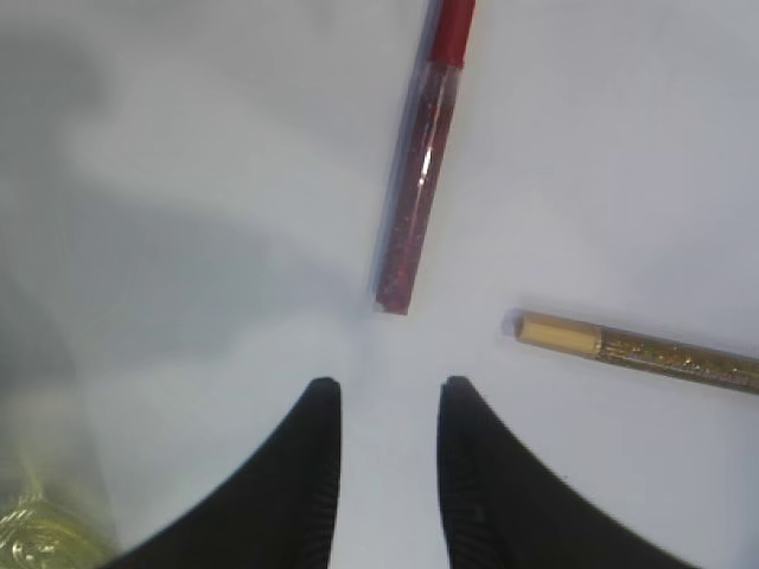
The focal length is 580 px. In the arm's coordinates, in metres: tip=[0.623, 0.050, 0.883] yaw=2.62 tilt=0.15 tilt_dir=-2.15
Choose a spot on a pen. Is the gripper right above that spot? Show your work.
Pen: at (446, 58)
Spot straight below the gripper: (384, 282)
Offset right in the image ≈ 0.022 m
Offset up in the image ≈ 0.084 m
Image right, in the arm's axes = (cos(yaw), sin(yaw)) = (cos(2.62), sin(2.62)) = (-0.867, 0.498)
Image up, in the arm's axes = (-sin(yaw), cos(yaw)) = (-0.498, -0.867)
Move = offset right × image right + offset up × image up = 0.022 × (-0.867, 0.498) + 0.084 × (-0.498, -0.867) = (-0.061, -0.062) m
Target = tip + move = (0.623, 0.050) + (-0.061, -0.062) = (0.562, -0.012) m
Distance to move = √((-0.061)² + (-0.062)²) = 0.087 m
Lined up (within 0.02 m)? 0.087 ≥ 0.02, so no
